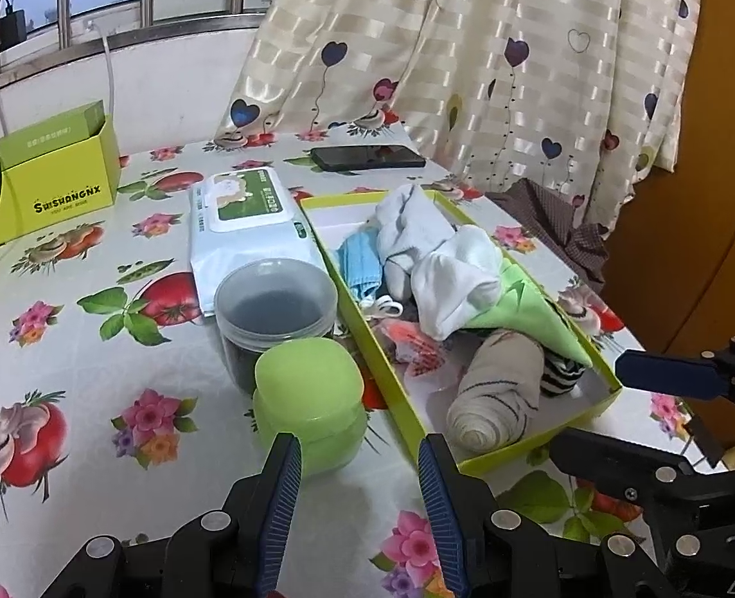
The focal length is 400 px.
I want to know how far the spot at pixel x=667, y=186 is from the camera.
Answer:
75.0 centimeters.
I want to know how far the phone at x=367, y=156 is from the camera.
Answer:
56.1 centimeters.
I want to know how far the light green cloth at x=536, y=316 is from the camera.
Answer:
23.9 centimeters.
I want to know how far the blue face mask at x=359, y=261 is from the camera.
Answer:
28.9 centimeters.
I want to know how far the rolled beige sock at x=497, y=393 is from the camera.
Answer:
19.7 centimeters.
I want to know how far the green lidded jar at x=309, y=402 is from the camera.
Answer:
16.5 centimeters.
